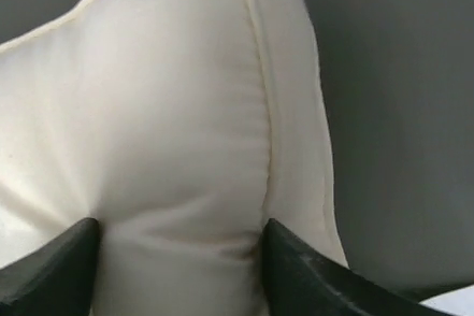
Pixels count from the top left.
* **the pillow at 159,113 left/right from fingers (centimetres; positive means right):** -0.5
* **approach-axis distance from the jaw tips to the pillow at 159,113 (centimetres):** 1.5
